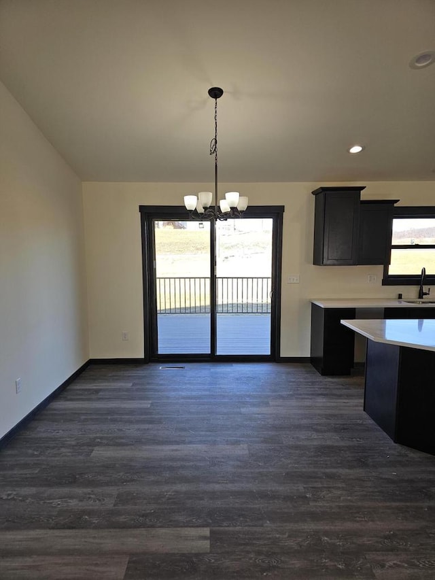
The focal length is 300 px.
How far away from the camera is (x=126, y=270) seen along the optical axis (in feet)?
13.7

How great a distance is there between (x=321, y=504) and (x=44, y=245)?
3.26m

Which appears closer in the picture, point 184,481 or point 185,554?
point 185,554

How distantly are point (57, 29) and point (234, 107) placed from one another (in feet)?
4.80

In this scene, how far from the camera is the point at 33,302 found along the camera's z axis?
9.48 feet

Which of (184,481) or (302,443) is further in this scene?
(302,443)

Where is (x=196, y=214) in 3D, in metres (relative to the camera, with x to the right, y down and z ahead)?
(-0.18, -0.67, 2.65)

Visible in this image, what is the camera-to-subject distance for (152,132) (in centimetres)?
312

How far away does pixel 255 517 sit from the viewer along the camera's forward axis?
1766mm

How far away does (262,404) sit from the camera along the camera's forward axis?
3.10 m

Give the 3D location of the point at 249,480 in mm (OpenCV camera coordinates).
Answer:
(217, 1309, 2059)

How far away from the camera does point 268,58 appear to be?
91.0 inches

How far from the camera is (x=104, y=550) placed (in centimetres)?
157

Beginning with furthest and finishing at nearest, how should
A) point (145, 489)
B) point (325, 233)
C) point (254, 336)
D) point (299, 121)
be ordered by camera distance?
point (254, 336), point (325, 233), point (299, 121), point (145, 489)

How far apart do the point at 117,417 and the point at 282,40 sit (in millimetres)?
3423

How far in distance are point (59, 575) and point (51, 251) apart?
8.94 feet

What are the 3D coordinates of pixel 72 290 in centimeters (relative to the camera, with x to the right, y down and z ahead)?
(-181, 1, 373)

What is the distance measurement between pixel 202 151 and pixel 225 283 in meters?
2.50

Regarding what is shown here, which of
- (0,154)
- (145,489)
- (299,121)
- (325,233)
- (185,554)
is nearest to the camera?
(185,554)

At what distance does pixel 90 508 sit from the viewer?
183 cm

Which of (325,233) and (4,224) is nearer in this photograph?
(4,224)

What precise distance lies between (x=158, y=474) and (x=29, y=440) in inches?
48.6

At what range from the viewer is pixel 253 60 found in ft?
7.62
